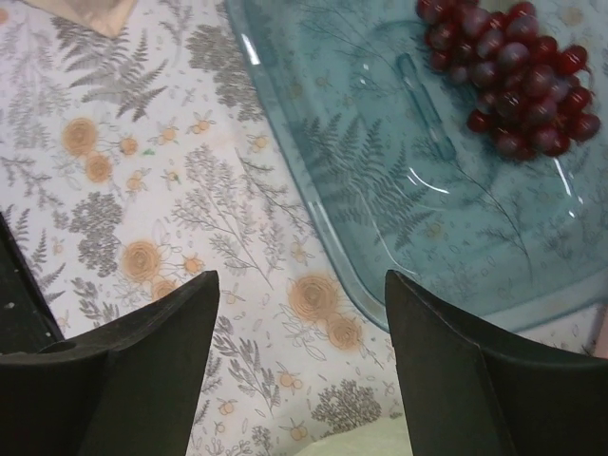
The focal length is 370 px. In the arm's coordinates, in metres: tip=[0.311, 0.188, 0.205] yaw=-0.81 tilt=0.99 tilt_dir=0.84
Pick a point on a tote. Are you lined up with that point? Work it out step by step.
Tote: pixel (104, 16)
Spot straight below the gripper: (329, 277)
Offset right in the image: about -0.230 m
Offset up in the image: about 0.270 m
Image right, in the arm's axes = (cos(yaw), sin(yaw)) = (cos(-0.81), sin(-0.81)) = (0.689, -0.724)
Image up, in the arm's axes = (-sin(yaw), cos(yaw)) = (0.724, 0.689)
Move = offset right * image right + offset up * image up = -0.230 * (0.689, -0.724) + 0.270 * (0.724, 0.689) = (0.037, 0.353) m
New position = tip + move = (0.311, 0.188) + (0.037, 0.353) = (0.348, 0.541) m
Length of the move = sqrt(0.037^2 + 0.353^2) = 0.355 m
Lined up (within 0.02 m)? 0.355 >= 0.02, so no
